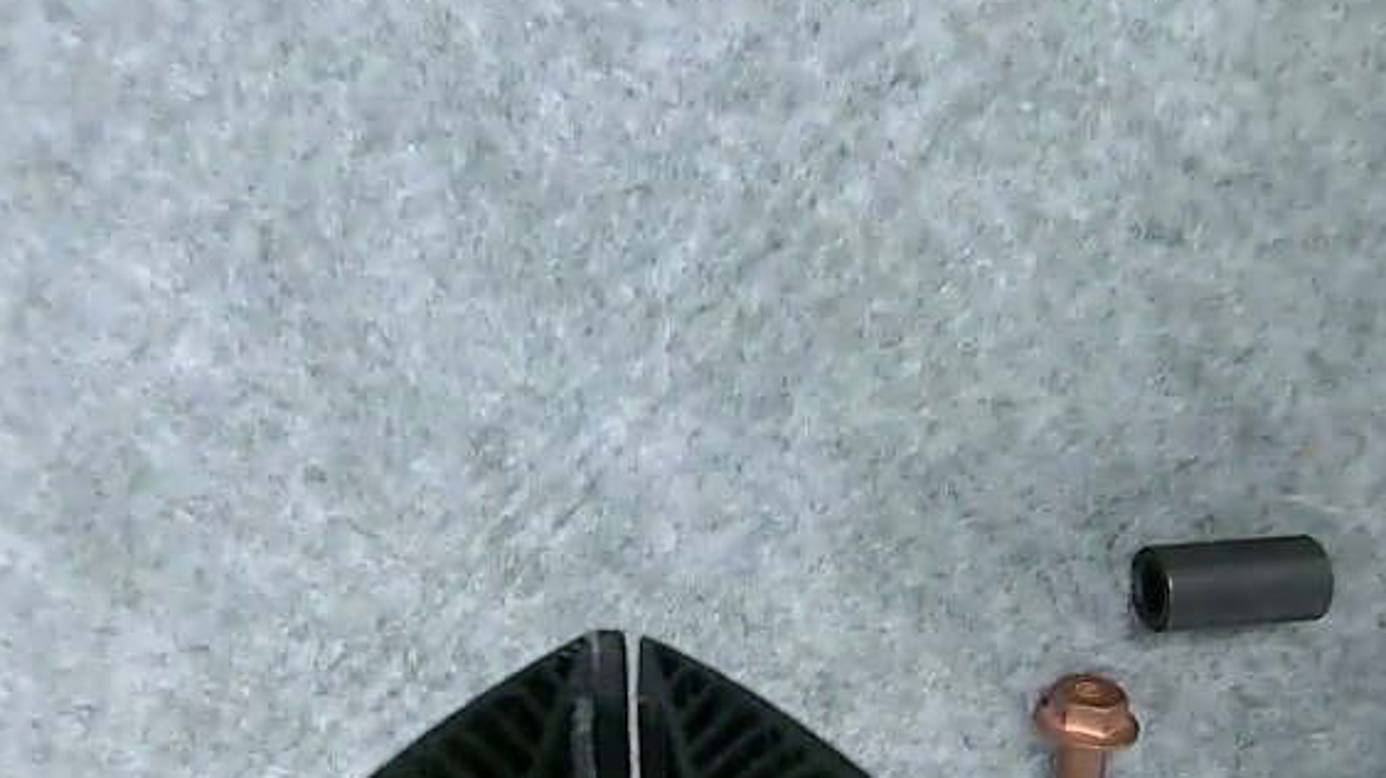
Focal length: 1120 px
| required jaw opening for the sleeve | 0.7 in. |
| range to the sleeve | 8.4 in. |
